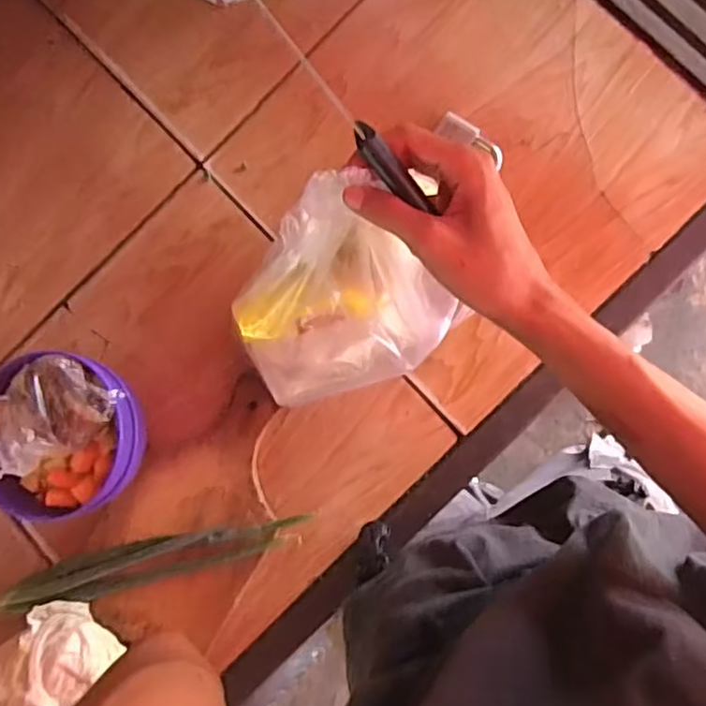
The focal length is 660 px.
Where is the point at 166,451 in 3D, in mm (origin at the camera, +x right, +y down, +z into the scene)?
(-187, 100, 668)

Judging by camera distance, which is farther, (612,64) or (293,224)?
(612,64)

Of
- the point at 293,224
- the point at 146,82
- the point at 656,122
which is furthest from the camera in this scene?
the point at 146,82

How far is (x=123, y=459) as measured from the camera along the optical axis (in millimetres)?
599

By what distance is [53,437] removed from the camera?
0.575 metres

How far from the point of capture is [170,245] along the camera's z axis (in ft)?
2.343

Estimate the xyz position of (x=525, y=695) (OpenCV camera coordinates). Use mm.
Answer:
(90, 179, 333)

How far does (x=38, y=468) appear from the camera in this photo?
2.014 feet

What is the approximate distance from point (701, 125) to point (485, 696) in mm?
556

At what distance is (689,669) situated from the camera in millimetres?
292

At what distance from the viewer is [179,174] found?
2.342ft

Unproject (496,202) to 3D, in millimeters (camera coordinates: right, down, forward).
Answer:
(83, -86, 374)

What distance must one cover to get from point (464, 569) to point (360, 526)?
0.544ft

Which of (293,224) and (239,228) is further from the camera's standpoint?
(239,228)

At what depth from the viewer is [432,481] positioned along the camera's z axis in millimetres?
630

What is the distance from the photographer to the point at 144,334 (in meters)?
0.704

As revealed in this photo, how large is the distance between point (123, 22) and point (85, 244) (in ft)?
0.822

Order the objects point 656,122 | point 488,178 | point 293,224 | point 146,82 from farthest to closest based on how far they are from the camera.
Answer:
point 146,82, point 656,122, point 293,224, point 488,178

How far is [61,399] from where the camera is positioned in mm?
577

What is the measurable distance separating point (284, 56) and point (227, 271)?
235mm

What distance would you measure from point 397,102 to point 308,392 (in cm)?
30.6

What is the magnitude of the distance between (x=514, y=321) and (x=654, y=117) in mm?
385

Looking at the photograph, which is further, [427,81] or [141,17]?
[141,17]
